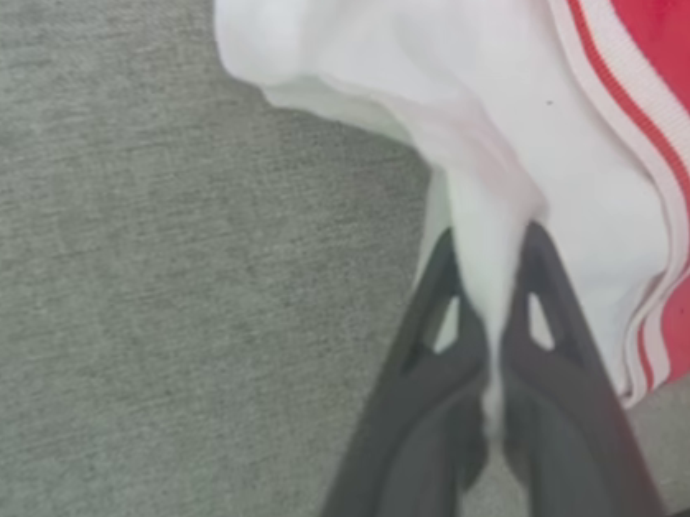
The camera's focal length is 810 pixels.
For pixel <369, 78> and pixel <328, 308>, whose distance to the camera is larger?
=> pixel <328, 308>
Camera-to-pixel <353, 155> range in cm?
=> roughly 17.7 centimeters
is the camera less than 10 centimeters away from pixel <145, 160>
(yes/no)
=> no
What's the camera's distance to pixel <37, 2> in cm?
=> roughly 16.6 centimeters
What's the camera depth reading for pixel <223, 0> in cm?
=> roughly 15.8 centimeters
What distance separates pixel <124, 234> from pixel <223, 0> in cm?
=> roughly 5.1 centimeters
the depth at pixel <124, 234> in cm?
=> roughly 17.4 centimeters
Tell me the distance between pixel <145, 160> and pixel <353, 155>. Measure in cm.
=> roughly 4.1 centimeters
